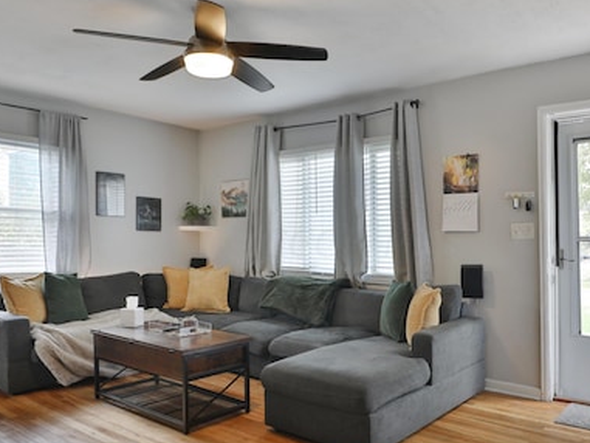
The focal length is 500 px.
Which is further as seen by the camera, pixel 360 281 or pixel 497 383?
pixel 360 281

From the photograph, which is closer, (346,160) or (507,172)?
(507,172)

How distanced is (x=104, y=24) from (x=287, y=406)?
2.64 m

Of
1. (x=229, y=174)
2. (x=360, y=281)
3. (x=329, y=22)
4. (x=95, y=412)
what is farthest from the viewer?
(x=229, y=174)

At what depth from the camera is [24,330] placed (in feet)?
13.9

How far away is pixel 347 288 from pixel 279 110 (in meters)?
2.06

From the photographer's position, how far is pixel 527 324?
3.61 metres

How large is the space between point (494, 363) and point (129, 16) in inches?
140

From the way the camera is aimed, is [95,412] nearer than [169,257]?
Yes

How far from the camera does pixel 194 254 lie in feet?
21.2

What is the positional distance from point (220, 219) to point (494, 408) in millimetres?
3900

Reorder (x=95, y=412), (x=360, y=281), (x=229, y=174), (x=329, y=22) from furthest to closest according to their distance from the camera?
(x=229, y=174) → (x=360, y=281) → (x=95, y=412) → (x=329, y=22)

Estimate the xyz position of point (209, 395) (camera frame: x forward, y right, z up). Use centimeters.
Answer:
(389, -64, -135)

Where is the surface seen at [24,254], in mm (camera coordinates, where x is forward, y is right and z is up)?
(5069, -2520, -327)

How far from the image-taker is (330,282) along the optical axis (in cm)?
464

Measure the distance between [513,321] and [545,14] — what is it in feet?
7.24

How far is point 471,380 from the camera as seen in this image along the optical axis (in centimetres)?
362

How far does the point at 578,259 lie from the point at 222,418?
286 centimetres

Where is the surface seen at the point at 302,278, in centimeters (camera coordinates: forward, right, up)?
(495, 9, -57)

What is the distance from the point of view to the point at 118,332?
3.95 m

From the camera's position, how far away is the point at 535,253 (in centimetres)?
358

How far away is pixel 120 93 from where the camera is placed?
4.94 m

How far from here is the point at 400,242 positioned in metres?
4.27
